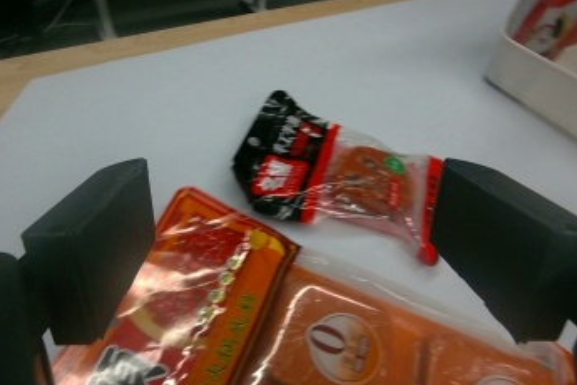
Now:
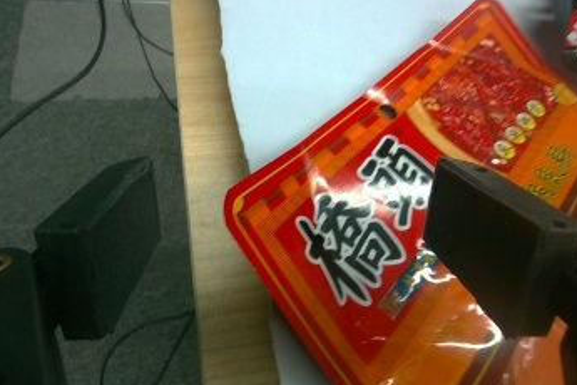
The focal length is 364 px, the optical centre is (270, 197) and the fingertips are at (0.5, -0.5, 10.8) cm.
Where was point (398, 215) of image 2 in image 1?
out of view
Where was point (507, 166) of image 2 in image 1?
[208, 329]
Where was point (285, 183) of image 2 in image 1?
out of view
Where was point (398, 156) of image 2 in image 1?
[117, 362]
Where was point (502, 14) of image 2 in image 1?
[200, 194]
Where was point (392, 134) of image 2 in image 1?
[113, 343]
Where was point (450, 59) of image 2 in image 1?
[165, 246]
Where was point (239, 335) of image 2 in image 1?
out of view
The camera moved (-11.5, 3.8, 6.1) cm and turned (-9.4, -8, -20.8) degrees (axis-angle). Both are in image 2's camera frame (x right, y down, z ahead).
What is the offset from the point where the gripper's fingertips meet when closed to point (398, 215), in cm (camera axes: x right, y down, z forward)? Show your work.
Same point in image 1: out of view, so can't triangulate
Estimated depth ≈ 12.3 cm
Right of the camera = (x − centre x) × depth ÷ focal length = (398 − 270) × 12.3 ÷ 364 = 4.3 cm
Down from the camera = (y − centre y) × depth ÷ focal length = (215 − 197) × 12.3 ÷ 364 = 0.6 cm
From the fingertips = (right, down, depth) − fingertips = (4.3, 0.6, 12.3) − (0.5, -0.5, 10.8) = (3.8, 1.1, 1.5) cm
Between the fingers? maybe
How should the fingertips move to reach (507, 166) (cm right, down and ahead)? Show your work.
Same point in image 1: (208, 329)
Lens distortion: small
Corrected for the turn = (208, 329) rotated by (9.4, 8, 20.8) degrees = (230, 244)
Shift in x = 230 − 507 = -277 px
Pixels from centre = 230 − 270 = -40 px
Depth = (focal length × move right − pixels from centre × move ahead) ÷ shift = (364 × (-11.5) − (-40) × 6.1) ÷ (-277) = (-4186 − (-244)) ÷ (-277) = -3942 ÷ (-277) = 14.2 cm
Right of the camera = (x − centre x) × depth ÷ focal length = (507 − 270) × 14.2 ÷ 364 = 9.2 cm
Down from the camera = (y − centre y) × depth ÷ focal length = (166 − 197) × 14.2 ÷ 364 = -1.2 cm
From the fingertips = (right, down, depth) − fingertips = (9.2, -1.2, 14.2) − (0.5, -0.5, 10.8) = (8.7, -0.7, 3.4) cm
Between the fingers? no
